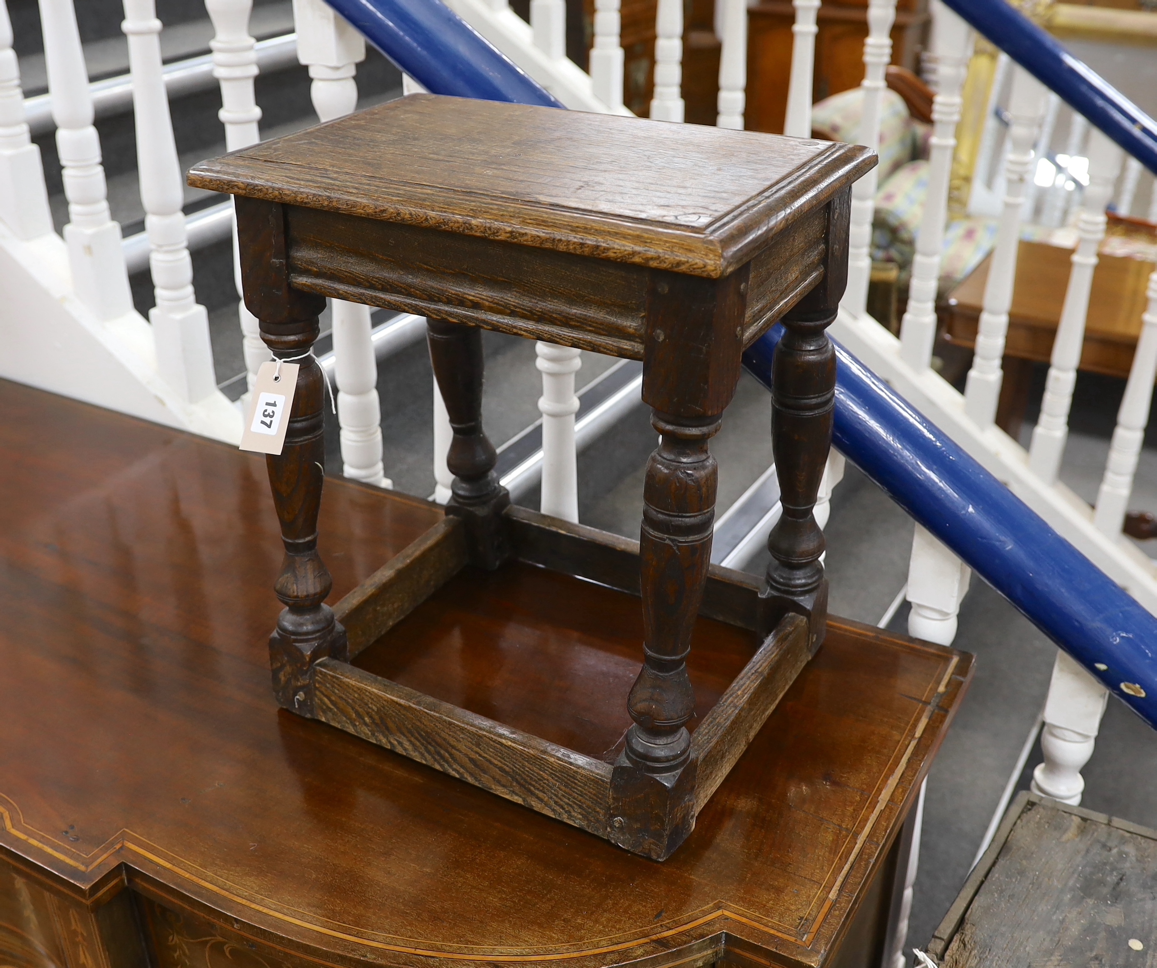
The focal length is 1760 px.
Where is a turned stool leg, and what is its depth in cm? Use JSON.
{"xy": [674, 550], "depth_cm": 114.4}
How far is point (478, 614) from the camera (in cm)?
153.1
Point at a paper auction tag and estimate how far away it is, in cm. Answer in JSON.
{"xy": [269, 408], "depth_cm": 127.3}
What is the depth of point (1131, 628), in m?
1.45
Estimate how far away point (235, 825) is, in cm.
128.8
